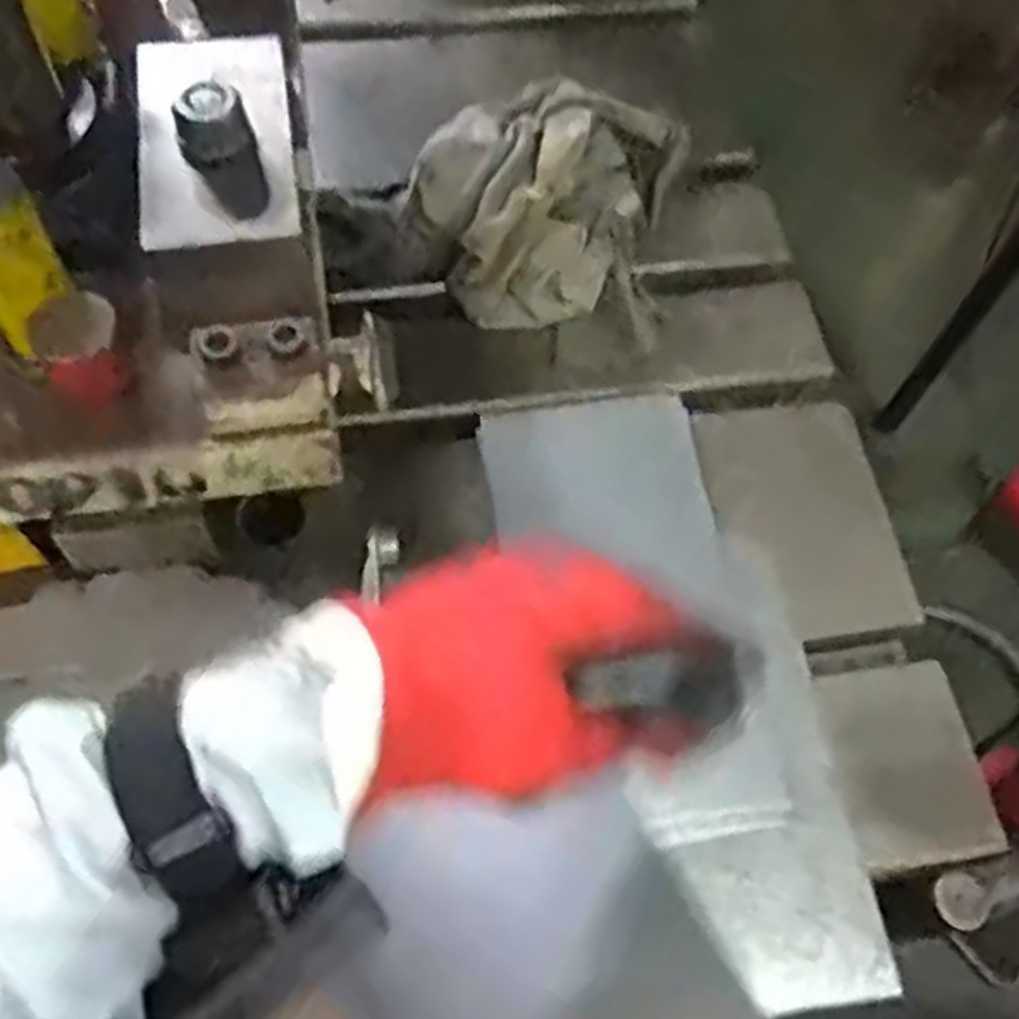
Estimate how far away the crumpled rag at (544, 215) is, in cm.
68.7
